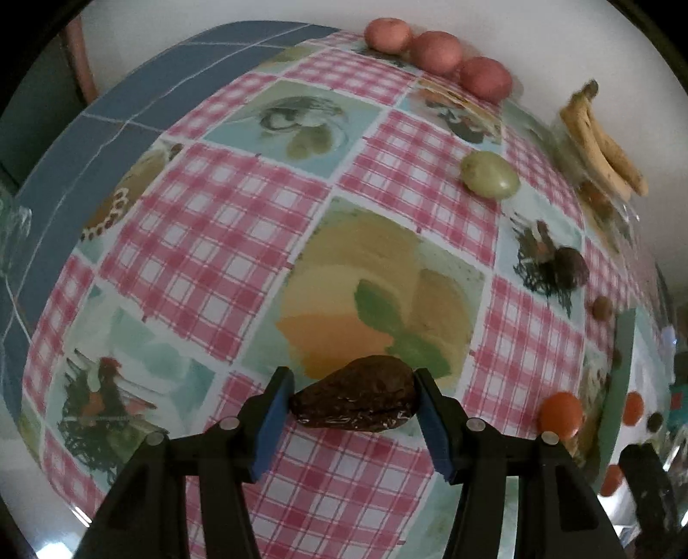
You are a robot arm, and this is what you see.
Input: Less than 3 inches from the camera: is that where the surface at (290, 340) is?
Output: no
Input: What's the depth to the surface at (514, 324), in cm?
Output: Somewhere near 15.5 centimetres.
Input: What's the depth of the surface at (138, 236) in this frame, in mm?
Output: Approximately 136 millimetres.
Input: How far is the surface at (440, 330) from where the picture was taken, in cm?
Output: The camera is 14.5 centimetres from the surface at (440, 330).
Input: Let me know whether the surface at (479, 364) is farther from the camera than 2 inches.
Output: yes
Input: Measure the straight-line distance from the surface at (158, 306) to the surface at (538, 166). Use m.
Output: Looks like 0.380 metres.
